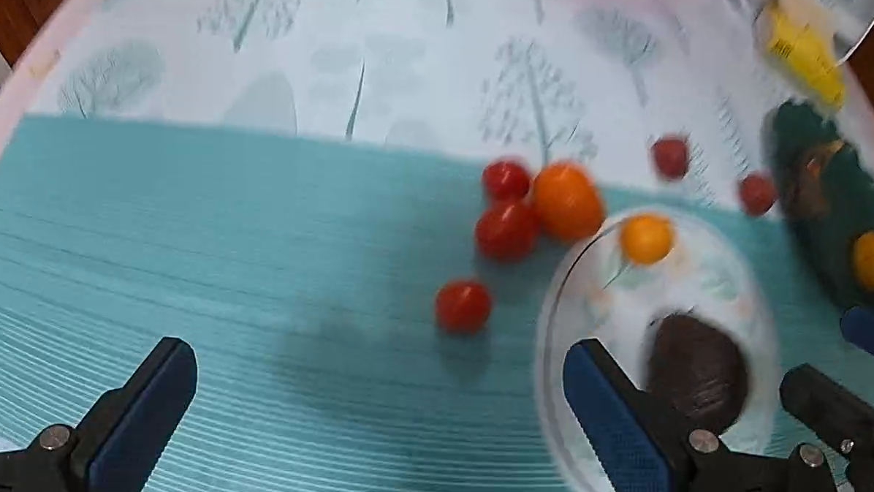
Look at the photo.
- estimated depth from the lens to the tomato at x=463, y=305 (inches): 8.1
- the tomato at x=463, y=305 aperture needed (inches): 1.1
